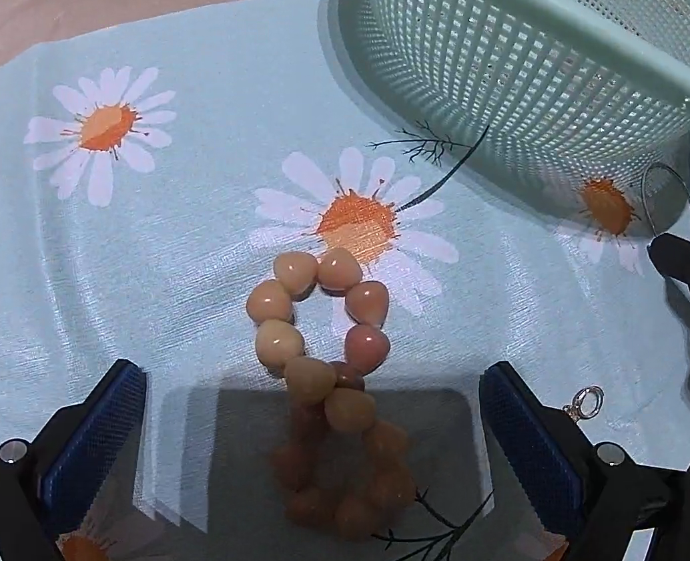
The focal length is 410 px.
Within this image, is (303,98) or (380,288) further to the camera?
(303,98)

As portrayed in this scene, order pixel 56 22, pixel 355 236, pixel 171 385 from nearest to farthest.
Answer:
pixel 171 385 < pixel 355 236 < pixel 56 22

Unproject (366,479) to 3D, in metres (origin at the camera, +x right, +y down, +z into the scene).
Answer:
(0.006, 0.049, 0.092)

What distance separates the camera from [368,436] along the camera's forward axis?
0.304 feet

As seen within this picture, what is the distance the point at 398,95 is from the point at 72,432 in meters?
0.149

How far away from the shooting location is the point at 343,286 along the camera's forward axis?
4.31 inches

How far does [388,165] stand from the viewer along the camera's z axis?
5.16 inches

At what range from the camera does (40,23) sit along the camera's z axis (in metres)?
0.151

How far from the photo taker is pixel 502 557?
3.63 inches

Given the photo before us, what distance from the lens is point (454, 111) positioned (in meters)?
0.146

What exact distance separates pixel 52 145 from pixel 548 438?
0.177 m

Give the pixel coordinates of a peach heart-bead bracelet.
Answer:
(325,389)

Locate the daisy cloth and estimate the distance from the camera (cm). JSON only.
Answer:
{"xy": [152, 243], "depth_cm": 11.1}

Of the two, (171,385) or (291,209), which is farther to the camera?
(291,209)

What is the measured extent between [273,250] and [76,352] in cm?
6.5

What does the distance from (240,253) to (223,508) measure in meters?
0.070

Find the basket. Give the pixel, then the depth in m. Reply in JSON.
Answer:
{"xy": [539, 3], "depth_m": 0.068}

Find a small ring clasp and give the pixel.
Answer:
[586,401]

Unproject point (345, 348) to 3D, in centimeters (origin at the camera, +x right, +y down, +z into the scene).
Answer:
(0.0, 1.7, 10.4)

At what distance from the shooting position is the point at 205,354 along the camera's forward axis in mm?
102

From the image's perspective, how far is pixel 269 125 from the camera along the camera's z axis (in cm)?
13.2
